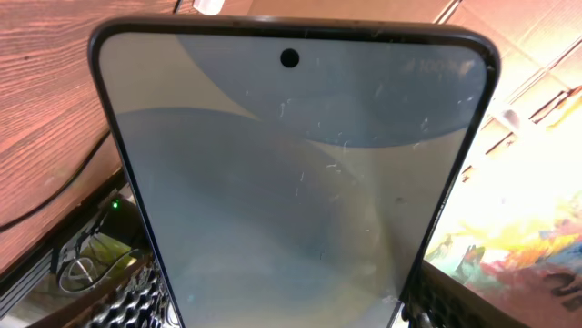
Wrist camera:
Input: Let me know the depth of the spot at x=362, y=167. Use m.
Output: 0.07 metres
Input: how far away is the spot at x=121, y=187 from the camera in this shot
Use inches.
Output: 20 inches
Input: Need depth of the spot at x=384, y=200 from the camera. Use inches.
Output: 3 inches
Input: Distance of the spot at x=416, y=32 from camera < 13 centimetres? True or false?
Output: true
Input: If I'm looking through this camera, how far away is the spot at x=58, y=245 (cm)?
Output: 38 centimetres
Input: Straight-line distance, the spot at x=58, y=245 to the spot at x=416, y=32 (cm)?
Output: 48 centimetres
